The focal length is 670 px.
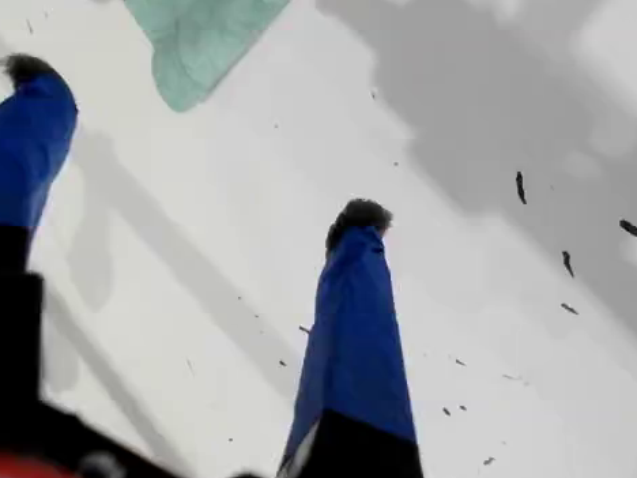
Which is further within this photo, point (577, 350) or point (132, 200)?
point (132, 200)

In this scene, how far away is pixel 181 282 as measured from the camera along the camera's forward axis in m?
0.35

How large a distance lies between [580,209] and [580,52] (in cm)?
4.2

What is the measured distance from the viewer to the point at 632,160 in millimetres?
174

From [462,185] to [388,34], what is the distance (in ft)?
0.17

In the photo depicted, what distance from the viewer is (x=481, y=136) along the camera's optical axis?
199mm

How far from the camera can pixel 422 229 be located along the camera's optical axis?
0.23m

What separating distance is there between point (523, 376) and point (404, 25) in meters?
0.12

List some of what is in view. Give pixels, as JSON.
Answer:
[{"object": "tshirt", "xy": [207, 4]}]

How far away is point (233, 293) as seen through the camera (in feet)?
1.06

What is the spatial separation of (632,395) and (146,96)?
0.24m

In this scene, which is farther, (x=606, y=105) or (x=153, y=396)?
(x=153, y=396)

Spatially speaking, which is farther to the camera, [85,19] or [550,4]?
[85,19]

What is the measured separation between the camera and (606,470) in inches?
8.33

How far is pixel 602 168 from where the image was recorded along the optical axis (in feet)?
0.59

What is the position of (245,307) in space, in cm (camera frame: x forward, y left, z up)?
(32.0, 3.5, -3.3)

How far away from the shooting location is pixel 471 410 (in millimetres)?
241

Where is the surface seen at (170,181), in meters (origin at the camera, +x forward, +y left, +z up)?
(0.326, 0.071, 0.027)
